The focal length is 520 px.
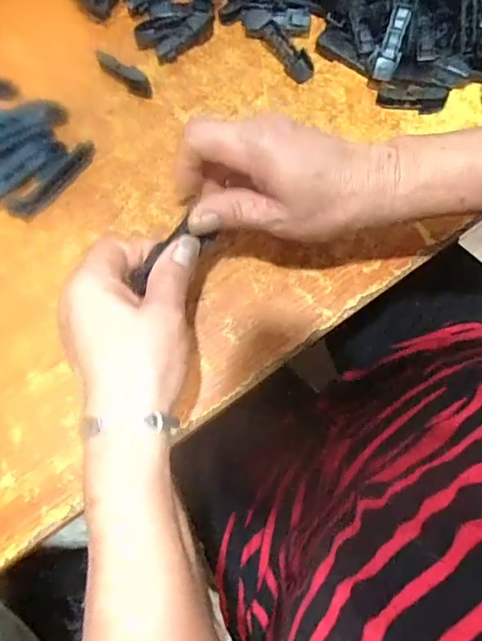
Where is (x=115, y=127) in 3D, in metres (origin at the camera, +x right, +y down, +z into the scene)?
(-0.095, -0.146, 0.399)

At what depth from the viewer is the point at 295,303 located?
360 mm

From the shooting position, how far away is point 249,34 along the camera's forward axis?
0.41 m

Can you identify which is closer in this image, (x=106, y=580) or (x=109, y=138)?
(x=106, y=580)

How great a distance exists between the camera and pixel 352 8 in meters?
0.39

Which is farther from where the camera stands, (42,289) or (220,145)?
(42,289)

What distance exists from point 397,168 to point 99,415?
20.4cm

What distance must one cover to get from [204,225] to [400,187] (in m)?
0.11

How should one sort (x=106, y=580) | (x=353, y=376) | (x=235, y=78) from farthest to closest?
(x=353, y=376)
(x=235, y=78)
(x=106, y=580)

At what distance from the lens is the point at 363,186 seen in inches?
11.16

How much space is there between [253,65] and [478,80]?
0.559ft

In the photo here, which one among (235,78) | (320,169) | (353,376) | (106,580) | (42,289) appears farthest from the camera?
(353,376)

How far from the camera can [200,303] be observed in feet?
1.20

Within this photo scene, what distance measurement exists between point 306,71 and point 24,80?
219 mm

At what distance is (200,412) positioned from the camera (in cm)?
34.7

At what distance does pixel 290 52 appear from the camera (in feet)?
1.33

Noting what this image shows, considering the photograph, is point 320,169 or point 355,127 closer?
point 320,169

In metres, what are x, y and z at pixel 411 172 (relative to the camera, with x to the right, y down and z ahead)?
(0.093, -0.081, 0.282)

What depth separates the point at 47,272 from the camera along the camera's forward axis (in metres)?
0.37

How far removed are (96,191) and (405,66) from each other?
0.803 ft

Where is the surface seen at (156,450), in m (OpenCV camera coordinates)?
(-0.042, 0.064, 0.258)

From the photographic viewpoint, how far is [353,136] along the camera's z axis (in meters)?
0.39

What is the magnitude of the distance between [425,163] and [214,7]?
245 millimetres
